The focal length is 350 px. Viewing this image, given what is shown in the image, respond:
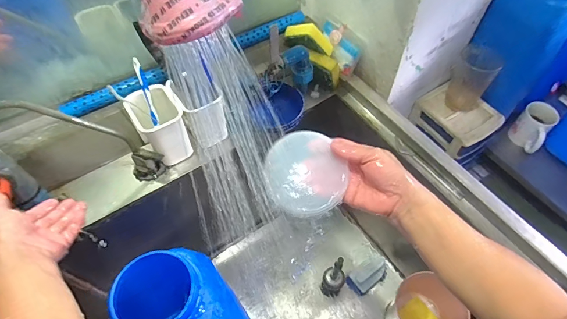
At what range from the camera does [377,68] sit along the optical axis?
70.3 centimetres

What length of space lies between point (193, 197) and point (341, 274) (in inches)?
15.87

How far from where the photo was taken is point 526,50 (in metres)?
0.748

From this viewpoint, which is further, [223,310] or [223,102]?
[223,102]

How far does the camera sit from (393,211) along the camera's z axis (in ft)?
1.324

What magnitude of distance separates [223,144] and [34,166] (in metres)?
0.303

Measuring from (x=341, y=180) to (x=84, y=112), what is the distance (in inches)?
18.31

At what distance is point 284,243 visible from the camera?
93.8cm

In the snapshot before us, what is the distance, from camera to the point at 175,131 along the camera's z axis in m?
0.620

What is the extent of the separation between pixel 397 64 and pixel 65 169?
62.2cm

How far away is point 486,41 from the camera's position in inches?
29.59

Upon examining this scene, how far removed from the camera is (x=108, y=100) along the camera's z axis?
24.78 inches

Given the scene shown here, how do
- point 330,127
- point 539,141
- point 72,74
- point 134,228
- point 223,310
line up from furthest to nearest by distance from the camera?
point 539,141
point 330,127
point 134,228
point 72,74
point 223,310

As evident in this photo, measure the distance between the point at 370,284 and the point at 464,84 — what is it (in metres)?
0.531

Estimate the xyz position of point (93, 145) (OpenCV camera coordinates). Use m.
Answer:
(-0.329, -0.024, 0.629)

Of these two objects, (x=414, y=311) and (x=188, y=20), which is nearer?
(x=188, y=20)

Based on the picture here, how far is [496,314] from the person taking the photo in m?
0.349

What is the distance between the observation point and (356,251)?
3.183 feet

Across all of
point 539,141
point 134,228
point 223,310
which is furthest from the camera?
point 539,141

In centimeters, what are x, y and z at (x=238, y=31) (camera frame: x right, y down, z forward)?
(-8.8, -25.4, 70.7)

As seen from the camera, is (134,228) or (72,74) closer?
(72,74)

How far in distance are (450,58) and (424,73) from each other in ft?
0.298

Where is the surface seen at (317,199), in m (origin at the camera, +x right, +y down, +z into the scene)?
(0.043, 0.049, 0.421)
